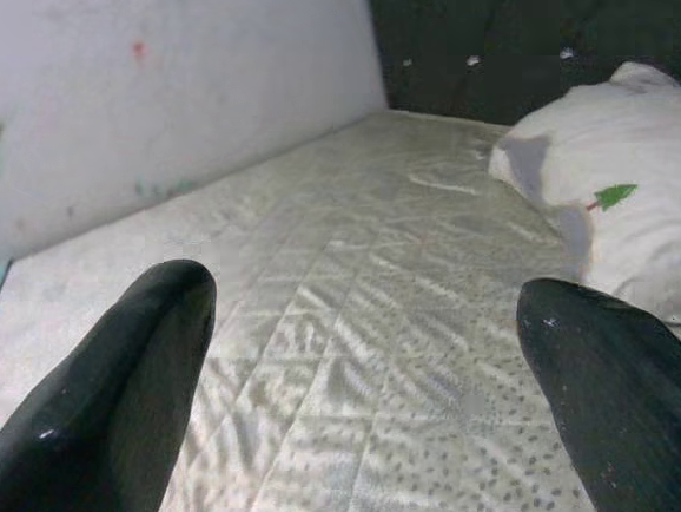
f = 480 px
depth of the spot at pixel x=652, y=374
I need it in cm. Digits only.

6.4

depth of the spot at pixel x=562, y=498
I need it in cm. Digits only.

40.9

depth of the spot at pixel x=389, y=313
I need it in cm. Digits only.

68.8

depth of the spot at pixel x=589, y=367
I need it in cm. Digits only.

7.6

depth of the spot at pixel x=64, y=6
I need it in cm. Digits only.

117.1

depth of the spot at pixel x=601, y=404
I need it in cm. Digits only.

7.3

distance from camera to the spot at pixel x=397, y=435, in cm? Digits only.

50.5

